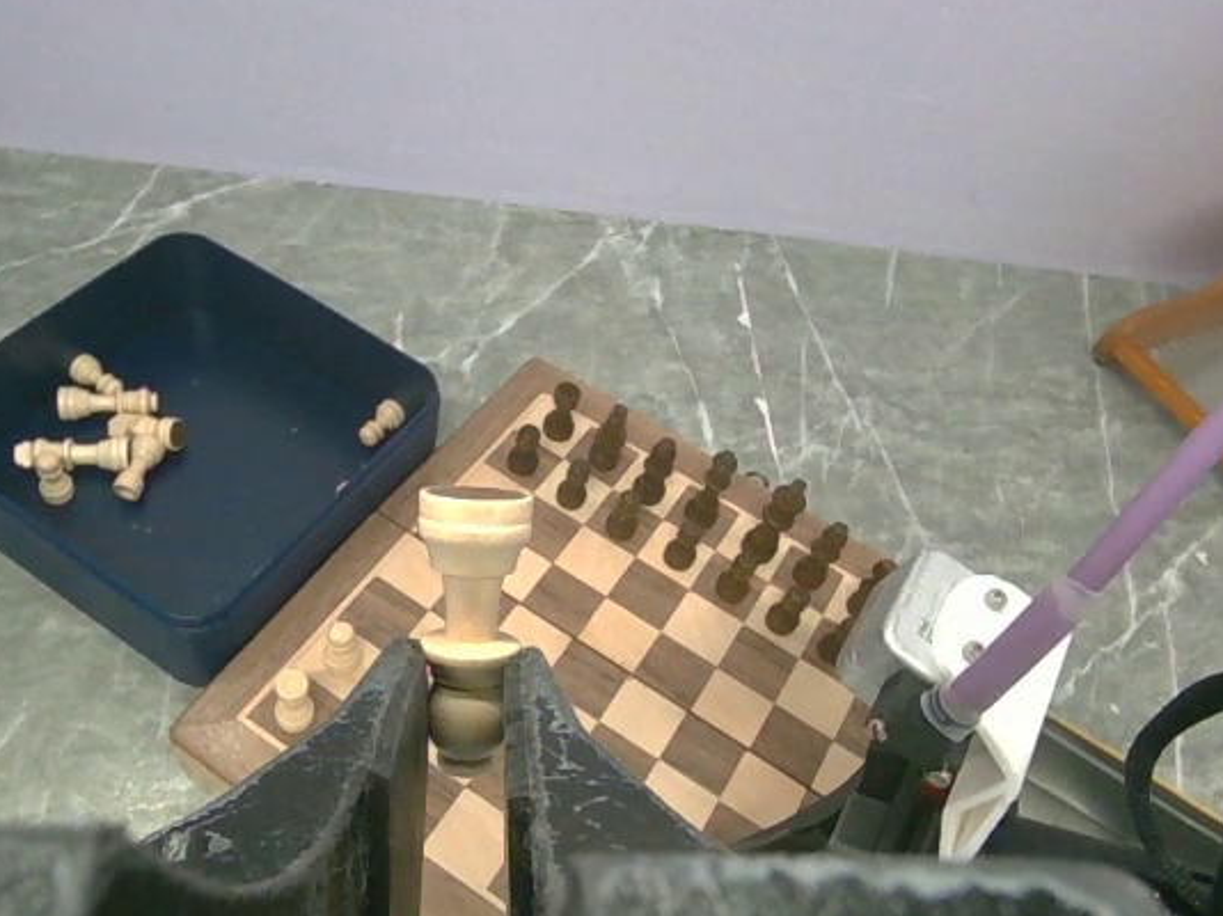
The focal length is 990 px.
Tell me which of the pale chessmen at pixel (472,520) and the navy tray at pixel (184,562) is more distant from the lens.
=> Probably the navy tray.
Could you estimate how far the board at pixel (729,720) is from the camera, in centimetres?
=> I'd estimate 44.7 centimetres.
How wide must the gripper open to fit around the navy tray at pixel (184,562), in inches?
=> Just about 7.7 inches.
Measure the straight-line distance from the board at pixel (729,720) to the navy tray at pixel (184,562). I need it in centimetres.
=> Around 26.8 centimetres.
